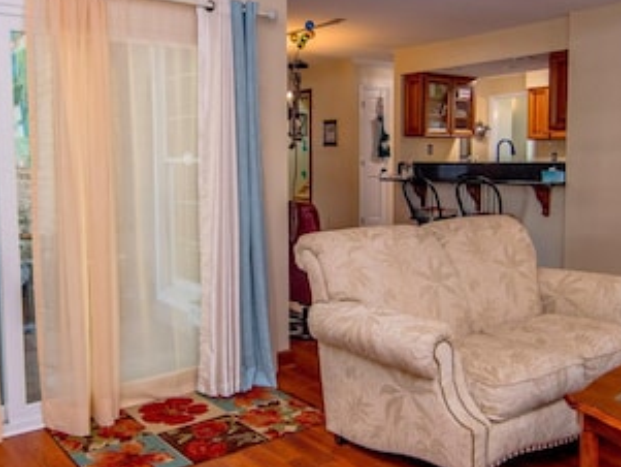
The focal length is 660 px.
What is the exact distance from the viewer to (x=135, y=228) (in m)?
3.19

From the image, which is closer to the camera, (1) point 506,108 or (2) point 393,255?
(2) point 393,255

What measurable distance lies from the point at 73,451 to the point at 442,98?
20.7 feet

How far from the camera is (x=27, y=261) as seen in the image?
2.97 m

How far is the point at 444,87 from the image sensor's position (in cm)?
791

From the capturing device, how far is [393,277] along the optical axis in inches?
111

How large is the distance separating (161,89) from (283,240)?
108 cm

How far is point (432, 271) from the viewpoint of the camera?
2949 mm

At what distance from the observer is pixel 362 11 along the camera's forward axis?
5.70 m

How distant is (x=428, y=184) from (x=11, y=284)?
499 centimetres

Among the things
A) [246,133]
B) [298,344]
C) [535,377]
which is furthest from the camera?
[298,344]

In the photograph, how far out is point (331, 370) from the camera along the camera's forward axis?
2773 mm

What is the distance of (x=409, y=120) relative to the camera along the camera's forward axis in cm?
777

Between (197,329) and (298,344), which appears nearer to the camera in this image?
(197,329)

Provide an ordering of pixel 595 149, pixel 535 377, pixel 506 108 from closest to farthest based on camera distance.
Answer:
pixel 535 377 → pixel 595 149 → pixel 506 108

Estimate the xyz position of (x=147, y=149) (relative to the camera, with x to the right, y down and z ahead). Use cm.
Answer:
(-80, -41, 320)

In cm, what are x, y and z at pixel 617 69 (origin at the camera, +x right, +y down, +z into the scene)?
(261, -140, 556)

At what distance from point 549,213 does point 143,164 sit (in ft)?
14.4

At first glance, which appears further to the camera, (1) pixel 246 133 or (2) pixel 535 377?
(1) pixel 246 133

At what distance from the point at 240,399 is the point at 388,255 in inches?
45.2

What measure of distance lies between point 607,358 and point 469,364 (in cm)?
64

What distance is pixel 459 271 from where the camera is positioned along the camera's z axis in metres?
3.06

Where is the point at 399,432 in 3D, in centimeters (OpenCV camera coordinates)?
(33, 75, 251)
